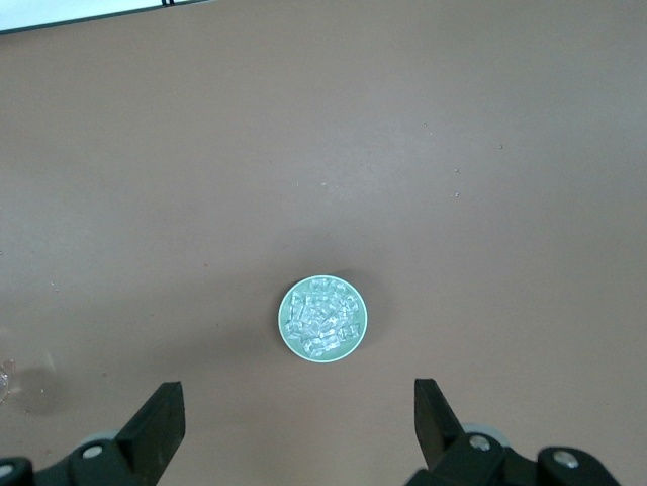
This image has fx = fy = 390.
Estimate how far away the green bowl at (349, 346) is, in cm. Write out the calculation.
Real span ≈ 13.5 cm
Edges: (278, 318), (367, 318)
Span in the image = 367 - 278 = 89 px
Depth = focal length · real span / span in the image = 390 · 13.5 / 89 = 59.2 cm
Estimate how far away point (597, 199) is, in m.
0.631
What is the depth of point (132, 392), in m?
0.643
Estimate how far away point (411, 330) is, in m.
0.643
